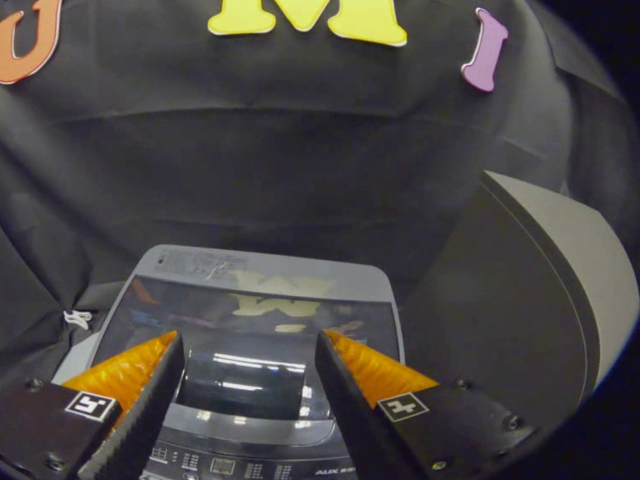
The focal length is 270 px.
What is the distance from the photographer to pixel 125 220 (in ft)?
1.878

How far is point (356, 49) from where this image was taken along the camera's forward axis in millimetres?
380

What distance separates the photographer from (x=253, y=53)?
359mm

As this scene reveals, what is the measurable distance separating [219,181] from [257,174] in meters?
0.086

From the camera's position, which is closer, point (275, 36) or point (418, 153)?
point (275, 36)

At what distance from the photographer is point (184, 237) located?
0.647m

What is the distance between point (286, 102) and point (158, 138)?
0.896ft

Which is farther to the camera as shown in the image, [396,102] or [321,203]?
[321,203]

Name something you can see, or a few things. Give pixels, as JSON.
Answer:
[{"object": "control panel", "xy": [239, 468]}, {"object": "washing machine", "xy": [247, 363]}]

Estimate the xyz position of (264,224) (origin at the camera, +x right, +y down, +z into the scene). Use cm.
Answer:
(-13.2, -4.3, 64.8)

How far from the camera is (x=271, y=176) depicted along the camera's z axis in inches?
21.96

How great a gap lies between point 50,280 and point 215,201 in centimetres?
73.4

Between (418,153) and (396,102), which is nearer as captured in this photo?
(396,102)

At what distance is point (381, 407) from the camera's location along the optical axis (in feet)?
0.267

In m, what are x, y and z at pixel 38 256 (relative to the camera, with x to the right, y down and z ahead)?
(-0.889, 0.078, 0.521)

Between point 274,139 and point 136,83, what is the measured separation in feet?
1.014

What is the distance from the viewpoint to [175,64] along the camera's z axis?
13.39 inches

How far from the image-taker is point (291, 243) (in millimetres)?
706
